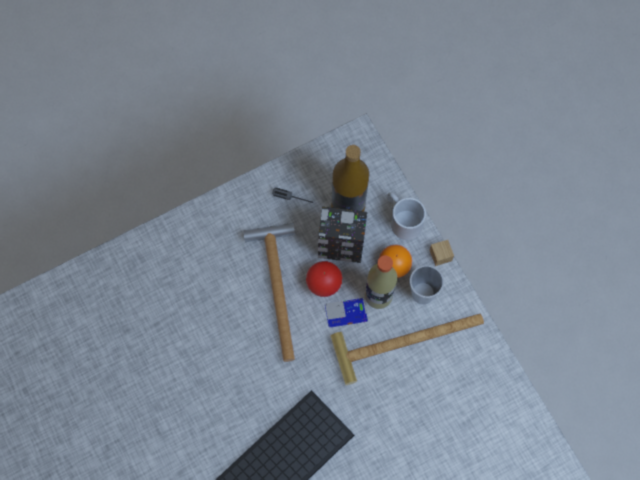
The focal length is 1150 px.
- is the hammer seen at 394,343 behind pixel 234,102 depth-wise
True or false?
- False
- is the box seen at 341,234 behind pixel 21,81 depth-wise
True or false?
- False
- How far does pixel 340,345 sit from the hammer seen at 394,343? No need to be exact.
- 0.1 m
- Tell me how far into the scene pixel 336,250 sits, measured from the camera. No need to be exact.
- 2.4 m
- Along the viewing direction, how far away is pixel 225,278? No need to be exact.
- 2.5 m
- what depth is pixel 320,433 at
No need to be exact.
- 2.4 m
